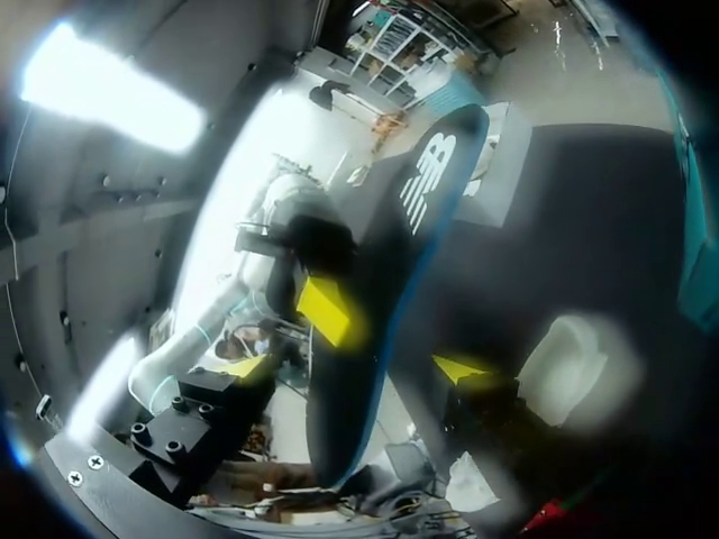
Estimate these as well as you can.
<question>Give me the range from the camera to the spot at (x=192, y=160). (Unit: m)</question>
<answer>around 3.167 meters</answer>
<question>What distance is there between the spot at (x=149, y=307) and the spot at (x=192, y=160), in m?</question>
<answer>around 3.175 meters</answer>
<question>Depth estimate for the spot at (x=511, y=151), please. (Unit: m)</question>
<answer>around 0.354 meters</answer>
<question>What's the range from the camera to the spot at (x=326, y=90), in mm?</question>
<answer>around 3533 millimeters</answer>
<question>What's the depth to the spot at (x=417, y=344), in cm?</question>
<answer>around 47.6 centimeters</answer>
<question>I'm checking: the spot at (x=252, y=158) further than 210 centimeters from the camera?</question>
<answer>yep</answer>
